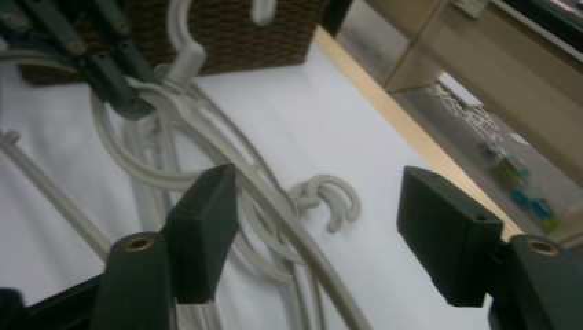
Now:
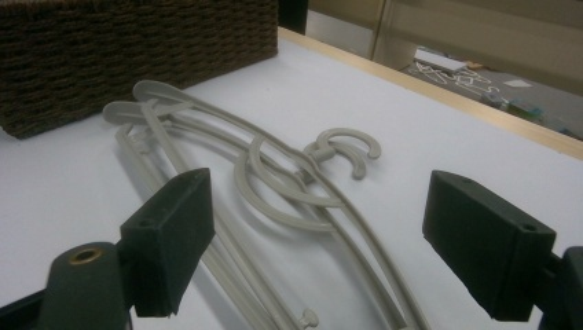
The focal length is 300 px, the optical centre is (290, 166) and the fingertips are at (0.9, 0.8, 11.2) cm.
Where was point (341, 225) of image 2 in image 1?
[300, 281]
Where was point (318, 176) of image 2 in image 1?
[296, 223]
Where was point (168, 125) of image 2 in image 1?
[183, 123]
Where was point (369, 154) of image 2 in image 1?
[348, 214]
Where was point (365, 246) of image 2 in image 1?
[310, 301]
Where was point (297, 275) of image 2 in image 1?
[248, 311]
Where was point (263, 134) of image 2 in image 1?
[261, 162]
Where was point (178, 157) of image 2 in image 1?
[176, 164]
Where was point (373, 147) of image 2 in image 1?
[354, 207]
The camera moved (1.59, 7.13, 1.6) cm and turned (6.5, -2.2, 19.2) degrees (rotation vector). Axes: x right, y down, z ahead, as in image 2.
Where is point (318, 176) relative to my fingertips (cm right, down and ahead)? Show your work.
In image 1: (296, 223)
Lens distortion: small
With the camera's turn undone = (296, 223) rotated by (-6.5, 2.2, -19.2) degrees = (332, 251)
Parallax in y = 251 − 176 = 75 px
Pixels from centre = 251 − 166 = 85 px
Depth = (focal length × move down − pixels from centre × move ahead) ÷ parallax = (300 × 7.13 − 85 × 1.6) ÷ 75 = (2139 − 136) ÷ 75 = 2003 ÷ 75 = 26.7 cm
Right of the camera = (x − centre x) × depth ÷ focal length = (318 − 290) × 26.7 ÷ 300 = 2.5 cm
Down from the camera = (y − centre y) × depth ÷ focal length = (176 − 166) × 26.7 ÷ 300 = 0.9 cm
From the fingertips = (right, down, depth) − fingertips = (2.5, 0.9, 26.7) − (0.9, 0.8, 11.2) = (1.6, 0.1, 15.5) cm
Between the fingers? no
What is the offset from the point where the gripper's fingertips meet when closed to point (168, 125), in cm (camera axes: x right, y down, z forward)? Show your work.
In image 1: (183, 123)
Lens distortion: small
With the camera's turn undone = (183, 123) rotated by (-6.5, 2.2, -19.2) degrees = (194, 192)
Parallax in y = 192 − 125 = 67 px
Pixels from centre = 192 − 166 = 26 px
Depth = (focal length × move down − pixels from centre × move ahead) ÷ parallax = (300 × 7.13 − 26 × 1.6) ÷ 67 = (2139 − 41.6) ÷ 67 = 2097.4 ÷ 67 = 31.3 cm
Right of the camera = (x − centre x) × depth ÷ focal length = (168 − 290) × 31.3 ÷ 300 = -12.7 cm
Down from the camera = (y − centre y) × depth ÷ focal length = (125 − 166) × 31.3 ÷ 300 = -4.3 cm
From the fingertips = (right, down, depth) − fingertips = (-12.7, -4.3, 31.3) − (0.9, 0.8, 11.2) = (-13.6, -5.1, 20.1) cm
Between the fingers? no
